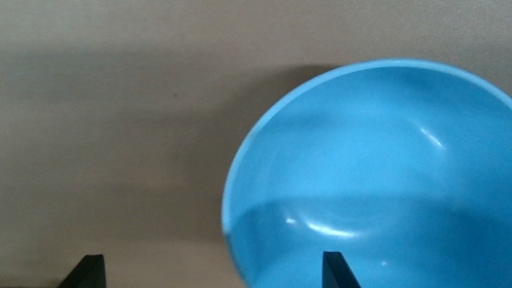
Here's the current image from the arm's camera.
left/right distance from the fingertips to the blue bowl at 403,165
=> Right: 10.1 centimeters
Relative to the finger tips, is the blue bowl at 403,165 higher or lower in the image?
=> Higher
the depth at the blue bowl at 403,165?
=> ~20.7 centimeters
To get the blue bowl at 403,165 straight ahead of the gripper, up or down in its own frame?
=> Up
